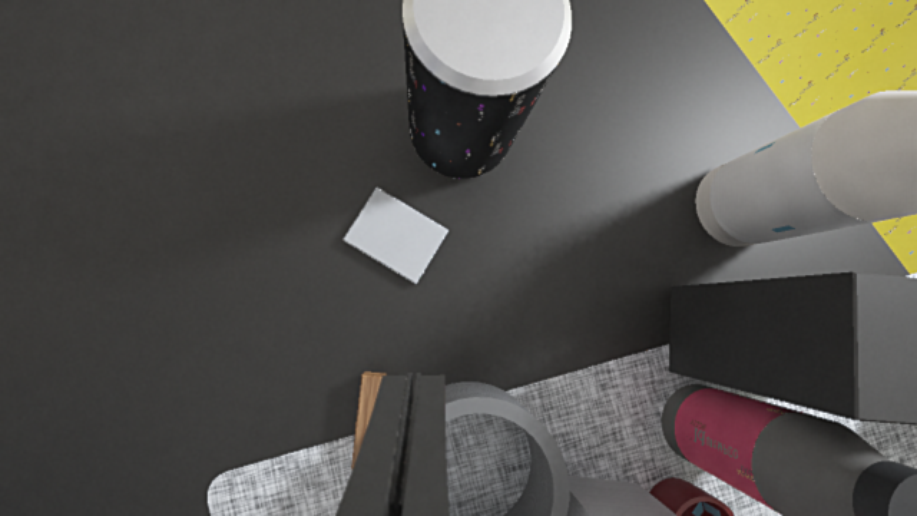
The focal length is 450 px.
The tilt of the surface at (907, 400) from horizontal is 0 deg.
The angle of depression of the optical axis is 82 deg.
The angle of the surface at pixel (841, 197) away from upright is 0 deg.
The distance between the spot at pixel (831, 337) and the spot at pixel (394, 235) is 21.3 centimetres.
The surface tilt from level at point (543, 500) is 90 deg.
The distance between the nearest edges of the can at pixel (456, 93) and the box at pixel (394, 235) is 2.8 centimetres.
